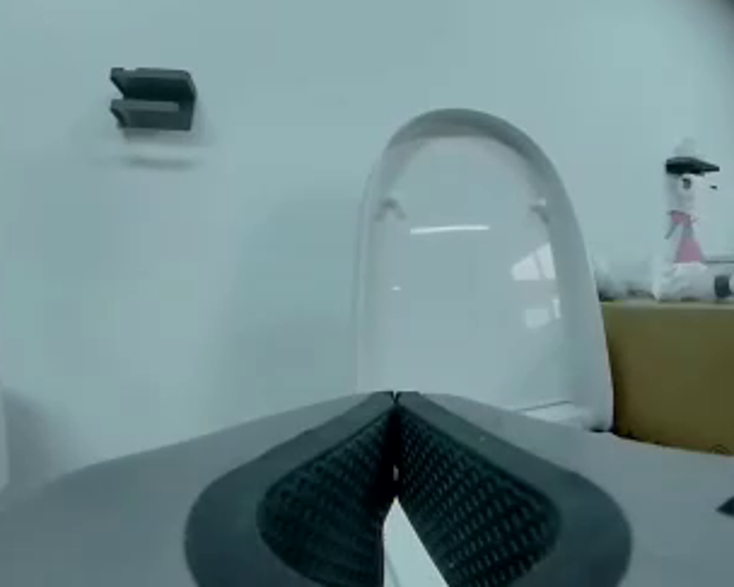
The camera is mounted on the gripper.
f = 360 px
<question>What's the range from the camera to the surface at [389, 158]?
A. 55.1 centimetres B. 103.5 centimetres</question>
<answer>A</answer>
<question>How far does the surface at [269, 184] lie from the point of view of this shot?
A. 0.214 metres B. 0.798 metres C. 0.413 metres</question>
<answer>B</answer>
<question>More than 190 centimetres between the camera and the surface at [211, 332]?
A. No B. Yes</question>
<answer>A</answer>
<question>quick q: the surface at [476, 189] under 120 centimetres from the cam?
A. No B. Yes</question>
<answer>B</answer>
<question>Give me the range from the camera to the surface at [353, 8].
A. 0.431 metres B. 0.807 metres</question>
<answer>B</answer>
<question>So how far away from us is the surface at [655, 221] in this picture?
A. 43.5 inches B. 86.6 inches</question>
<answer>A</answer>
